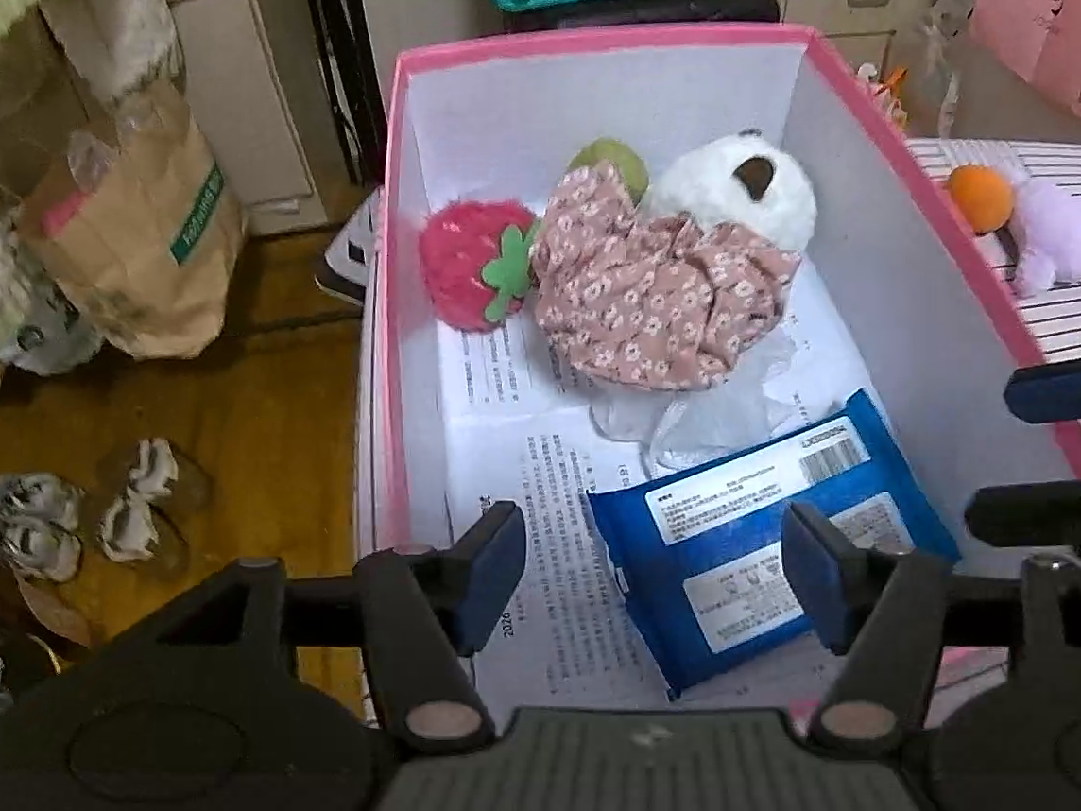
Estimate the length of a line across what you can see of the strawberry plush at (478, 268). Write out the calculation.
Physical size ≈ 6.1 cm
Opposite edges: (478, 200), (478, 332)
Size in pixels = 332 - 200 = 132 px
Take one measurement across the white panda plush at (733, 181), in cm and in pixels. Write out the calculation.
Physical size ≈ 7.2 cm
Opposite edges: (669, 164), (816, 204)
Size in pixels = sqrt((816 - 669)^2 + (204 - 164)^2) = 152 px
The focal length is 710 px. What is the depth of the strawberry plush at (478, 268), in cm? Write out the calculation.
Depth = focal length * physical size / size in pixels = 710 * 6.1 / 132 = 32.8 cm
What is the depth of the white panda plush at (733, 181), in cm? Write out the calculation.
Depth = focal length * physical size / size in pixels = 710 * 7.2 / 152 = 33.6 cm
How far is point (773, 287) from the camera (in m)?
0.265
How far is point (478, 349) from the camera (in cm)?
32.4
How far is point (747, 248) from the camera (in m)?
0.265
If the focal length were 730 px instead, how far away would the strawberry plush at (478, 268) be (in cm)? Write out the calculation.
Depth = focal length * physical size / size in pixels = 730 * 6.1 / 132 = 33.7 cm
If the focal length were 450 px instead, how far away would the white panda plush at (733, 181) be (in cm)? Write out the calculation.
Depth = focal length * physical size / size in pixels = 450 * 7.2 / 152 = 21.3 cm
